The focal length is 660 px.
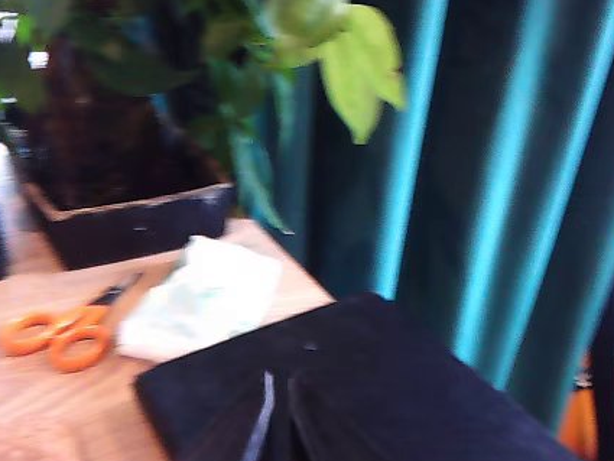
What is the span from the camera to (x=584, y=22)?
61.1 cm

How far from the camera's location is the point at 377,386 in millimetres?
294

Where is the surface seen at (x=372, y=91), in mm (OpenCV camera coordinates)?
(38, -81, 391)

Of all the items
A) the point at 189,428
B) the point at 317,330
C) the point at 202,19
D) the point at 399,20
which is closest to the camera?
the point at 189,428

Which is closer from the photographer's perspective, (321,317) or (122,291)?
(321,317)

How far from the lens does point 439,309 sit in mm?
774

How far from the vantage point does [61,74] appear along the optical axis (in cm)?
42.6

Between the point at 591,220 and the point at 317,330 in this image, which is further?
the point at 591,220

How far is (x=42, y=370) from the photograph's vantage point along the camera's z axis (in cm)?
32.4

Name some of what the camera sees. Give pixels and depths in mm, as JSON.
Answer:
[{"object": "potted plant", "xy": [116, 179], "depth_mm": 475}, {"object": "white tissue", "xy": [200, 294], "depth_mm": 347}, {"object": "black mat", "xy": [418, 412], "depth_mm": 281}]

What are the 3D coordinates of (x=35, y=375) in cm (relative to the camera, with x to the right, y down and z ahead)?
(-13.6, 7.3, 32.1)

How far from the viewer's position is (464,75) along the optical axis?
658mm

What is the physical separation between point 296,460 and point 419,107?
0.53m

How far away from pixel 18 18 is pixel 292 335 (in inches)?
9.24

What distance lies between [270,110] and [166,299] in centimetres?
22.7

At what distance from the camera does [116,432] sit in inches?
11.50

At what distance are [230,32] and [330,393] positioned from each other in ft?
0.71

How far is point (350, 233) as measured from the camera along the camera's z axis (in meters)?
0.65
